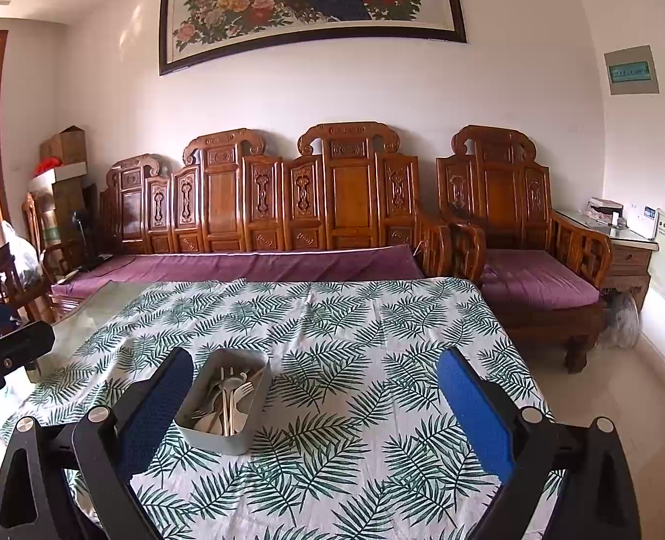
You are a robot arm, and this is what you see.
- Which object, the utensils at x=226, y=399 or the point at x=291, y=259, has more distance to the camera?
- the point at x=291, y=259
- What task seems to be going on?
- A two-armed robot seems to be handling or sorting utensils at a table.
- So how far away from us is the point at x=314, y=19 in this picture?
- 1205 mm
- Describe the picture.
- Robot grippers reach over a table with a leaf-print cloth and a grey container of utensils, with carved wooden seating behind.
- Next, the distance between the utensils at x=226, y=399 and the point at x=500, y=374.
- 522 mm
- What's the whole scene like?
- It is an indoor room with a carved wooden sofa and matching armchair, both with purple cushions, against a pale wall. A framed floral picture hangs above them, and cardboard boxes are stacked at the left. In front, black and blue grippers sit over a table covered in a green leaf-patterned cloth.
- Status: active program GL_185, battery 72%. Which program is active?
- GL_185
